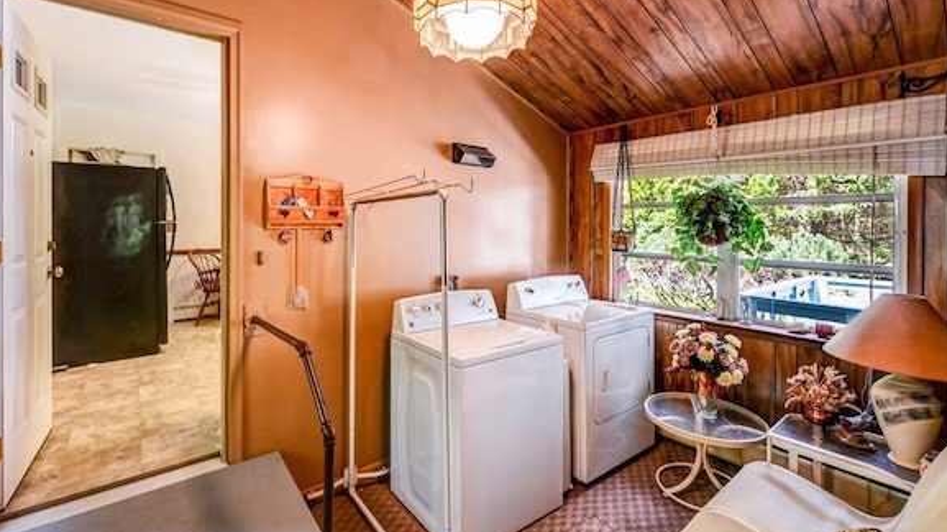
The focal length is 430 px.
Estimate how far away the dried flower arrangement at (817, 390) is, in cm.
194.4
